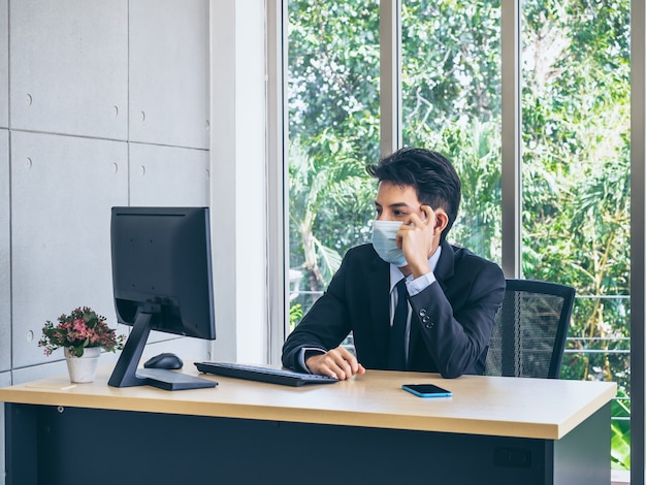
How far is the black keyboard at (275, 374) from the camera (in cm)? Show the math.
Endpoints: (194, 365), (331, 384)
Actual span ≈ 35.3 cm
Span in the image = √((331 - 194)² + (384 - 365)²) = 138 px
Focal length ≈ 930 px
Distance = focal length × actual span / span in the image = 930 × 35.3 / 138 = 237.9 cm
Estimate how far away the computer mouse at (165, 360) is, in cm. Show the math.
Endpoints: (144, 363), (183, 364)
Actual span ≈ 10.8 cm
Span in the image = √((183 - 144)² + (364 - 363)²) = 39 px
Distance = focal length × actual span / span in the image = 930 × 10.8 / 39 = 257.5 cm
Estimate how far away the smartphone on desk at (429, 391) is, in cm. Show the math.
Endpoints: (405, 391), (449, 391)
Actual span ≈ 10.2 cm
Span in the image = 449 - 405 = 44 px
Distance = focal length × actual span / span in the image = 930 × 10.2 / 44 = 215.6 cm
